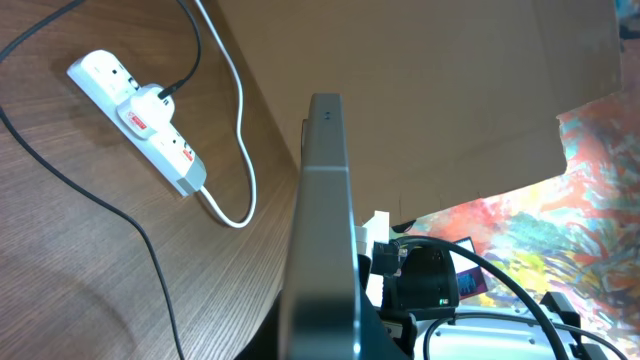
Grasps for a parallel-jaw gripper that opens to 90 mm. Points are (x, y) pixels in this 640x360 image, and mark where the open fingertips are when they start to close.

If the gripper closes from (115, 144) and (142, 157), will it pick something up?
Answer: No

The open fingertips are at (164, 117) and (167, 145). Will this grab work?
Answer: No

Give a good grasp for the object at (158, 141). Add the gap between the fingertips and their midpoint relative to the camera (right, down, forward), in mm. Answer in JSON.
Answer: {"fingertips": [[159, 63], [197, 119]], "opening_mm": 73, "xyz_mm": [-169, -105, 385]}

